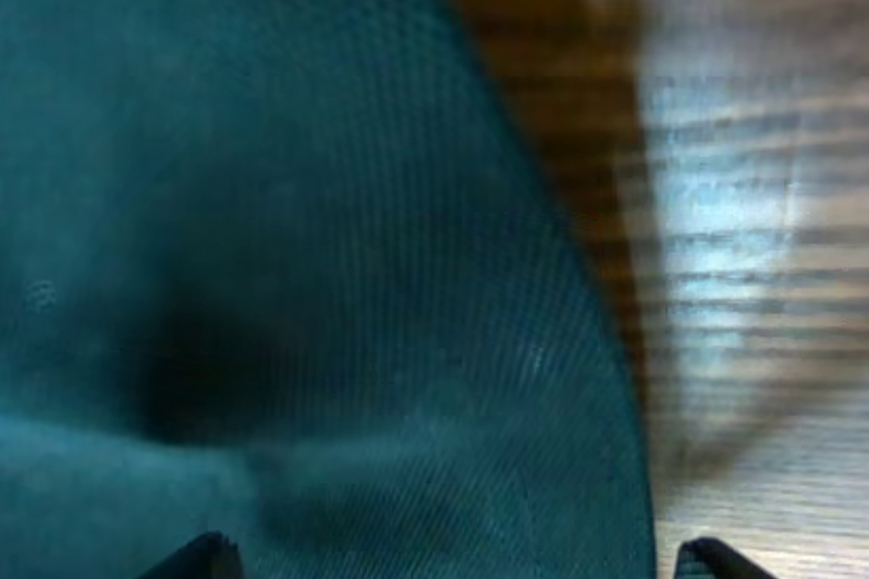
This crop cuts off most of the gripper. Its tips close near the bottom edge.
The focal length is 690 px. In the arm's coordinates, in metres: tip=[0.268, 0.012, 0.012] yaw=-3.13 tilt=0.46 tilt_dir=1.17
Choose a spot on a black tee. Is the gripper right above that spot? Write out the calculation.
Black tee: at (208, 259)
Going straight down, the gripper lands at: (470, 498)
Offset right in the image: about -0.034 m
Offset up in the image: about 0.037 m
Image right, in the arm's axes = (cos(yaw), sin(yaw)) = (cos(-3.13), sin(-3.13)) = (-1.000, -0.012)
Image up, in the arm's axes = (-sin(yaw), cos(yaw)) = (0.012, -1.000)
Move = offset right * image right + offset up * image up = -0.034 * (-1.000, -0.012) + 0.037 * (0.012, -1.000) = (0.034, -0.037) m
Target = tip + move = (0.268, 0.012) + (0.034, -0.037) = (0.302, -0.025) m
Length of the move = sqrt(0.034^2 + (-0.037)^2) = 0.050 m
Lined up (within 0.02 m)? 0.050 >= 0.02, so no
